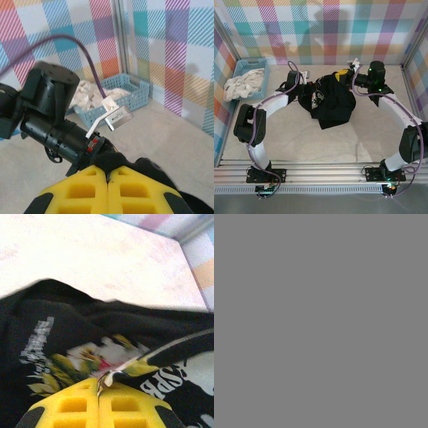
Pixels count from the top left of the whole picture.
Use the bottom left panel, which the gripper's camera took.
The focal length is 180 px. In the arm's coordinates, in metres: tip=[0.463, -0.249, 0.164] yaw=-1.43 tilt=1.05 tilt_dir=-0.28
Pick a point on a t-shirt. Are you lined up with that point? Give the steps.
T-shirt: at (2, 348)
Spot straight below the gripper: (98, 387)
Error right in the image ~ -0.039 m
Error up in the image ~ 0.044 m
Image right, in the arm's axes = (cos(yaw), sin(yaw)) = (cos(-1.43), sin(-1.43)) = (0.140, -0.990)
Image up, in the arm's axes = (-sin(yaw), cos(yaw)) = (0.990, 0.140)
Move = error right * image right + error up * image up = -0.039 * (0.140, -0.990) + 0.044 * (0.990, 0.140) = (0.038, 0.045) m
Goal = tip + move = (0.463, -0.249) + (0.038, 0.045) = (0.501, -0.204) m
Length of the move = sqrt(0.038**2 + 0.045**2) = 0.059 m
Lined up (within 0.02 m)? 0.059 >= 0.02, so no
